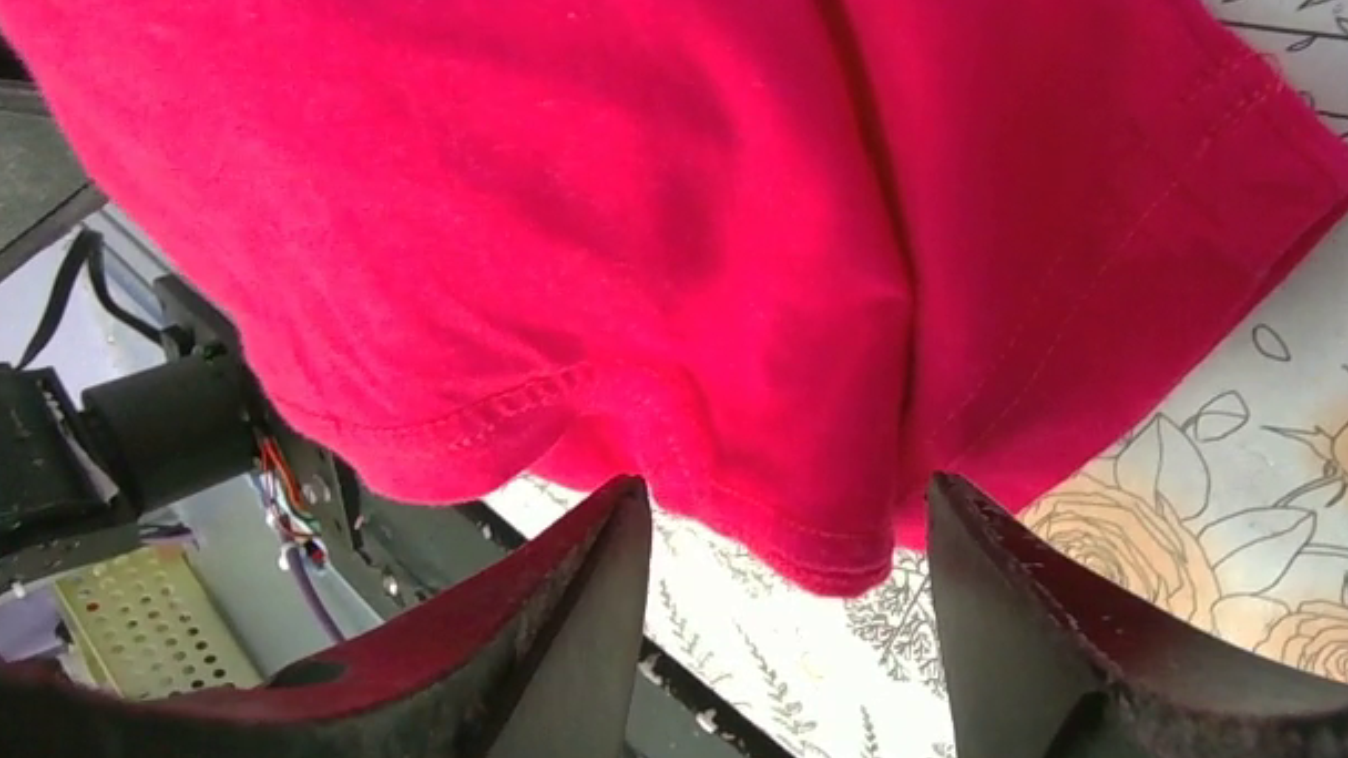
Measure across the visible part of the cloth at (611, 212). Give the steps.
Actual size ≈ 18.3 cm
Opposite edges: (129, 212), (1338, 212)
Apparent size = 1338 - 129 = 1209 px
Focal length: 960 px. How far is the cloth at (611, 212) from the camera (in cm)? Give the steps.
Distance = focal length × actual size / apparent size = 960 × 18.3 / 1209 = 14.5 cm
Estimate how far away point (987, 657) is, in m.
0.10
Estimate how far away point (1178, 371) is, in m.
0.14
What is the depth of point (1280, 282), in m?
0.13
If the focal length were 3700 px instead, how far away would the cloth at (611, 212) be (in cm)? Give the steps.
Distance = focal length × actual size / apparent size = 3700 × 18.3 / 1209 = 56.0 cm
